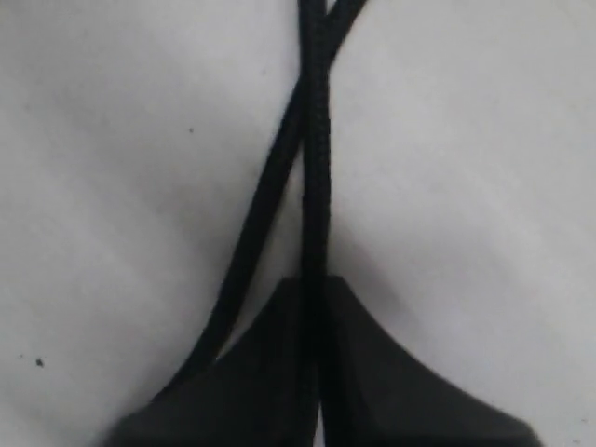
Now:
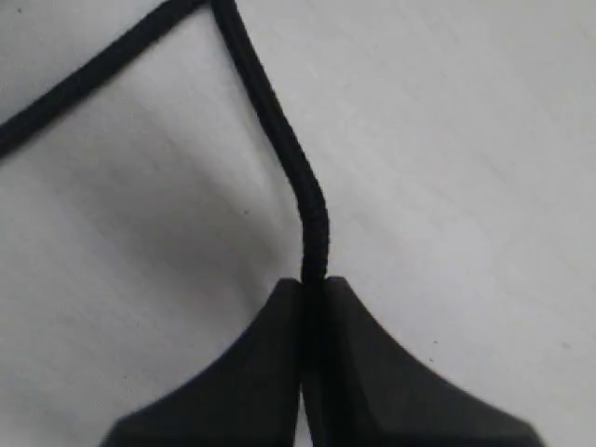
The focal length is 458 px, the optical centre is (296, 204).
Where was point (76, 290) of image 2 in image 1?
[179, 308]
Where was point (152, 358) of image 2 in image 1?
hidden
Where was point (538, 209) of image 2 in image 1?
out of view
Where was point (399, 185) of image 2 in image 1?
[577, 214]
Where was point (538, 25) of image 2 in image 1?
out of view
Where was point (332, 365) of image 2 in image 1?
on the gripper
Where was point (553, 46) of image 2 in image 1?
out of view
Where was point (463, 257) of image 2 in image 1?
out of view
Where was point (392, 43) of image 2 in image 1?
[584, 30]
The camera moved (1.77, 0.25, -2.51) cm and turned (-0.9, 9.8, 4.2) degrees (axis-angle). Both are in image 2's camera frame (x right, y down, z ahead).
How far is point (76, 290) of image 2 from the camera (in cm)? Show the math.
Same point in image 1: (179, 308)
Lens distortion: small
Corrected for the turn = (179, 308) rotated by (0.9, -9.8, -4.2) degrees = (100, 318)
Disparity in y = 318 - 290 = 28 px
Pixels from centre = 318 - 204 = 114 px
Depth = (focal length * move down - pixels from centre * move ahead) / disparity = (458 * 0.25 - 114 * (-2.51)) / 28 = (114.5 - (-286.14)) / 28 = 400.64 / 28 = 14.3 cm
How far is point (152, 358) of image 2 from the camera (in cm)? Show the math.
Same point in image 1: hidden, so can't triangulate
Depth by eye: about 14.9 cm
